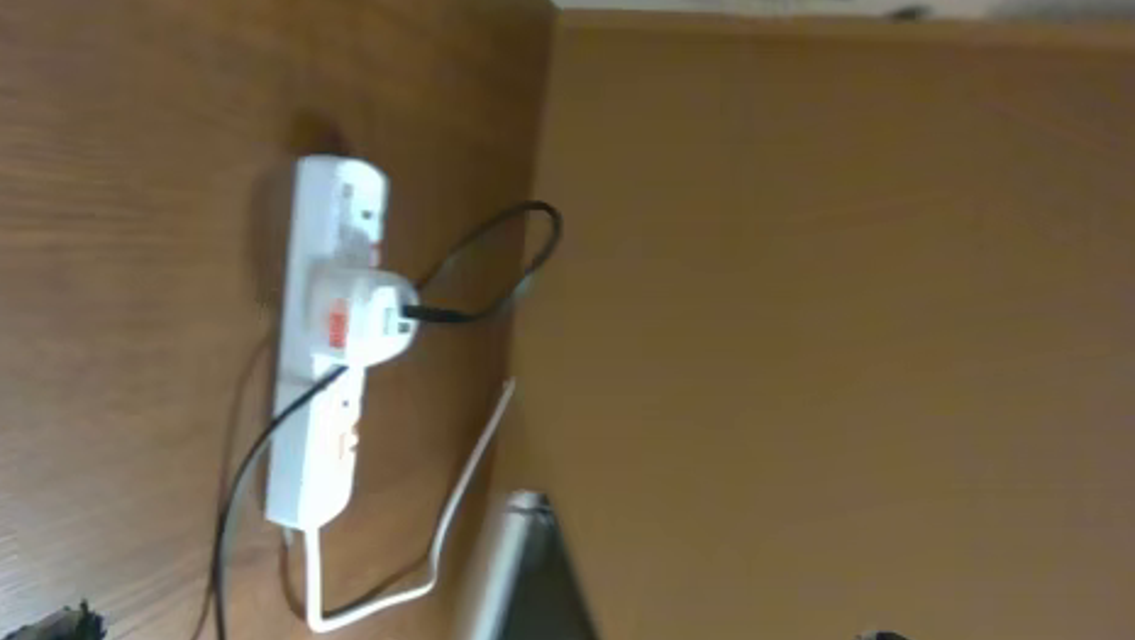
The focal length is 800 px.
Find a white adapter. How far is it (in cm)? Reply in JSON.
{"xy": [347, 328], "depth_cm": 39.9}
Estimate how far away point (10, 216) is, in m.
0.267
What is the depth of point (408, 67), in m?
0.508
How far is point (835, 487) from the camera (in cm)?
71.7
